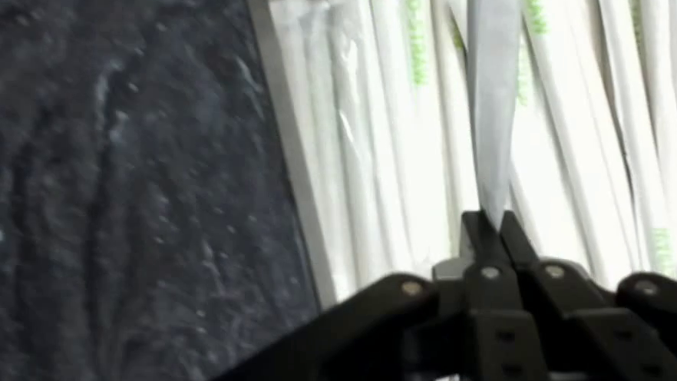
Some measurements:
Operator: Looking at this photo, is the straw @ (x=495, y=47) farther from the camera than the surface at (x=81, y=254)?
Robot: no
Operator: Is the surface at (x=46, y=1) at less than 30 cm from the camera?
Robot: yes
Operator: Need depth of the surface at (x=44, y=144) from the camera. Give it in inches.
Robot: Maybe 7.5 in.
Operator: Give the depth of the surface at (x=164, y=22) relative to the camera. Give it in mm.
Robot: 178 mm or so.
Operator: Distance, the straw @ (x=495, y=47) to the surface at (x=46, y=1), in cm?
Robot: About 13.5 cm.
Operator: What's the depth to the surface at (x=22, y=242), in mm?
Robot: Estimated at 202 mm.
